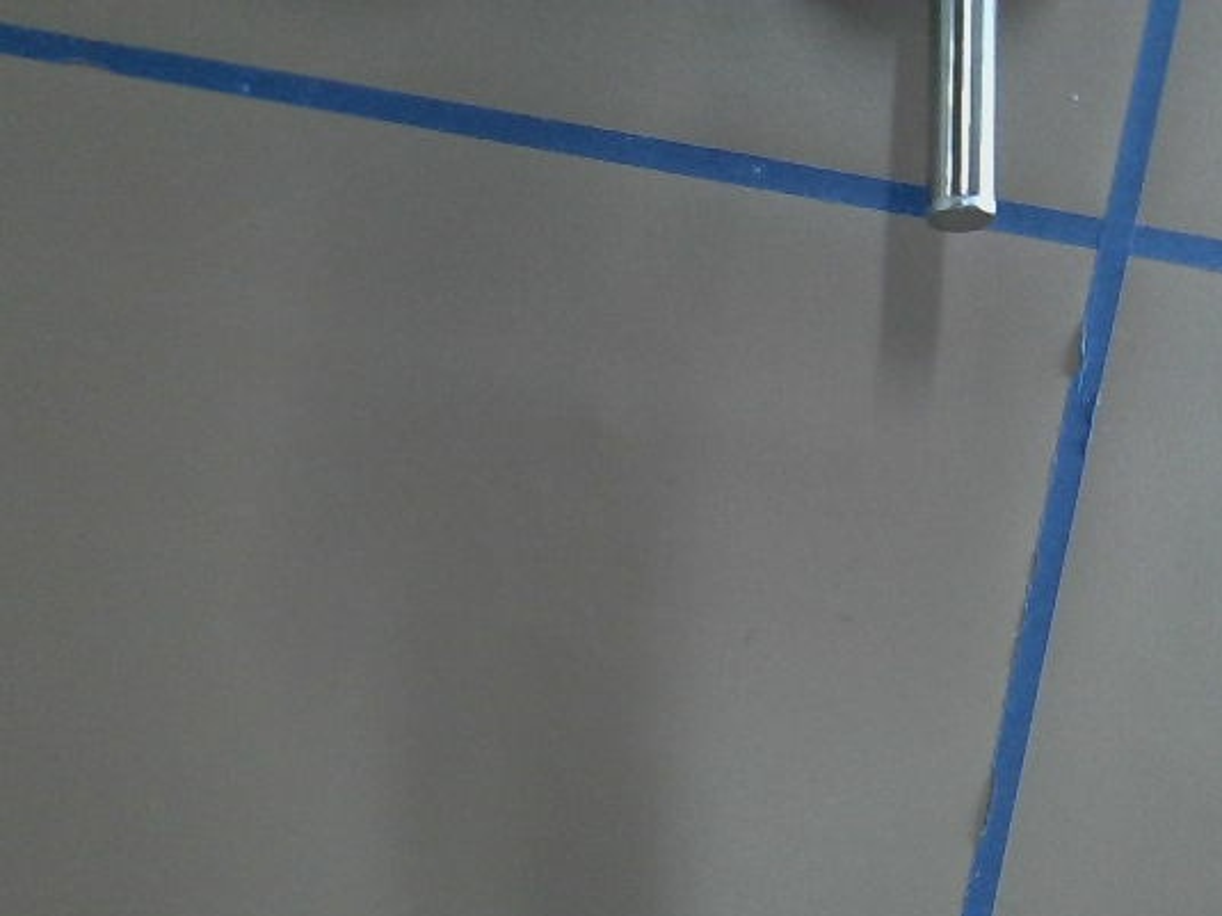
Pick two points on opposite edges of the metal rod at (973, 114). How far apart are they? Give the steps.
True span ≈ 1.7 cm
Edge pixels: (934, 114), (995, 115)
Apparent span = √((995 - 934)² + (115 - 114)²) = 61 px
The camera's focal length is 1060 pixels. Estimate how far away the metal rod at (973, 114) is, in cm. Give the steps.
Depth = focal length × true span / apparent span = 1060 × 1.7 / 61 = 29.5 cm
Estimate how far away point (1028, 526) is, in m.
0.35
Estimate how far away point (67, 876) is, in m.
0.36
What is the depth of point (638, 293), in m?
0.35
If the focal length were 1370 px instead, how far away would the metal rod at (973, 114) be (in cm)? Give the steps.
Depth = focal length × true span / apparent span = 1370 × 1.7 / 61 = 38.2 cm
